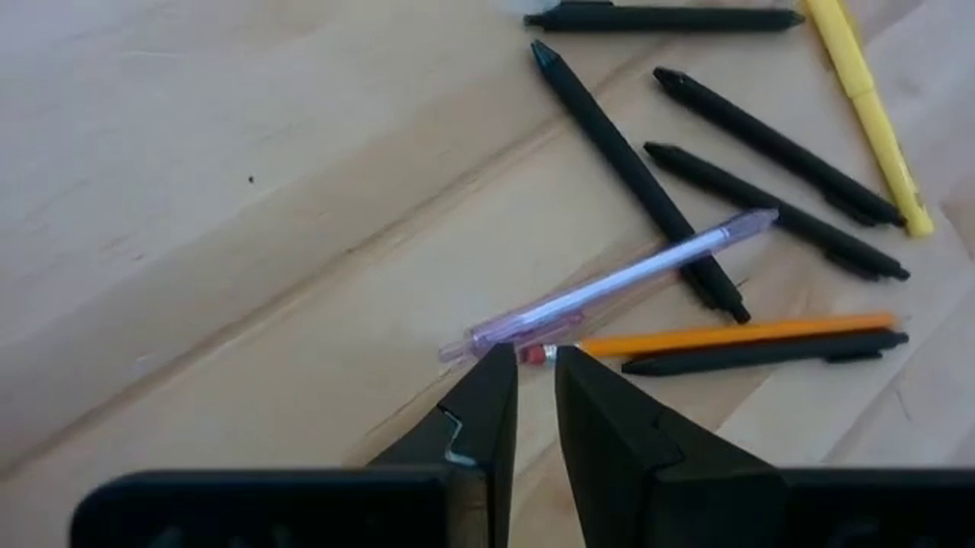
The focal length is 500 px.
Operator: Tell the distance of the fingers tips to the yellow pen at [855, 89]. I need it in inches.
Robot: About 11.1 inches straight-line.
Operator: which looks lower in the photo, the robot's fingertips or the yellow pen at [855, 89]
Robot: In the photo, the robot's fingertips appear lower than the yellow pen at [855, 89].
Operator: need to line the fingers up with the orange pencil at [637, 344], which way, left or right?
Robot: Confirmed: right.
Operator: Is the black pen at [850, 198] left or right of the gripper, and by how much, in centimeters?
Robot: Roughly 17.7 centimeters right.
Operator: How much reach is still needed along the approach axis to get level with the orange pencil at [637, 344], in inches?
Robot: 3.7 inches from the fingertips.
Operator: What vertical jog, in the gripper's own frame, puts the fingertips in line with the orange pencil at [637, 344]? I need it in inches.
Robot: It's 1.7 inches down.
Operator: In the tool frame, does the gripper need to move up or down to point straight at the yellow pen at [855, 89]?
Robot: It's up in the gripper's frame.
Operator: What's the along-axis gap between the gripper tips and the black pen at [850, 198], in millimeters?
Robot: About 158 millimeters.
